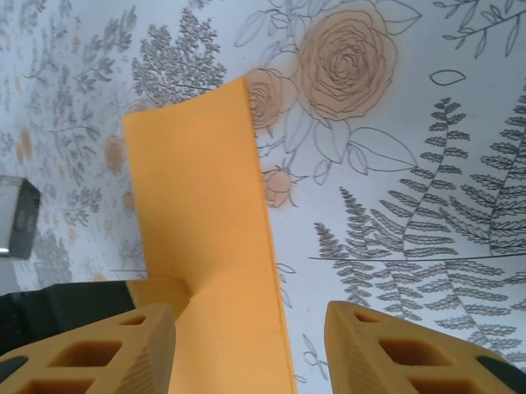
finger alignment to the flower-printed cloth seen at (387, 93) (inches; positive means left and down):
-1.8, -2.0
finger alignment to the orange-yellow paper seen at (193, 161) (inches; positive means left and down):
1.2, -0.3
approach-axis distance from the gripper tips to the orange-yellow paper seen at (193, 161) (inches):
4.1
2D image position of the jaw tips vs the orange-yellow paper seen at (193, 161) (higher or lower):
lower
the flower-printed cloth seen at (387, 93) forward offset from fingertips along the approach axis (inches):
1.9
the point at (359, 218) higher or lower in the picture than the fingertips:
higher
